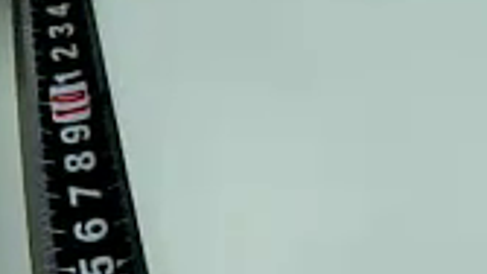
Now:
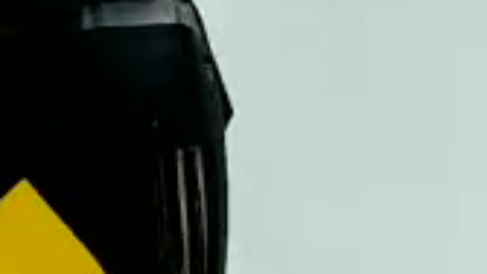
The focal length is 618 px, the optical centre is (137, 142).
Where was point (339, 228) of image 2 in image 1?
out of view
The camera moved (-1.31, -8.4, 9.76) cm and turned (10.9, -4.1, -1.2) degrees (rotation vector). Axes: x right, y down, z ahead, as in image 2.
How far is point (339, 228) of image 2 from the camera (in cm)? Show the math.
Same point in image 1: out of view, so can't triangulate
Depth ≈ 17.1 cm
